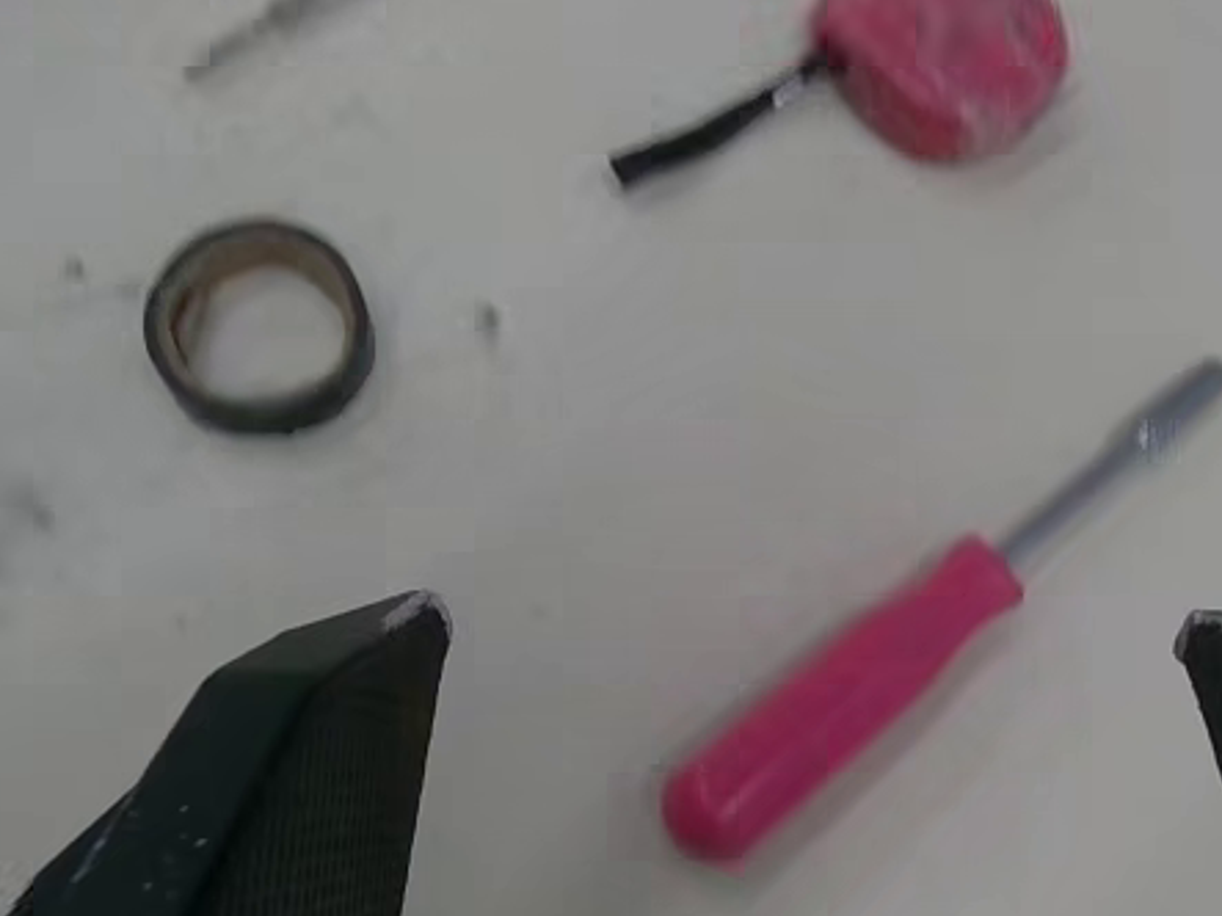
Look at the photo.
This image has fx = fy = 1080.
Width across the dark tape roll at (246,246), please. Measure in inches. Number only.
1.6
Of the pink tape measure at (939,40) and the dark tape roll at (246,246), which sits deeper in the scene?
pink tape measure
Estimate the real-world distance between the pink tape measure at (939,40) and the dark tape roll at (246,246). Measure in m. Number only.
0.159
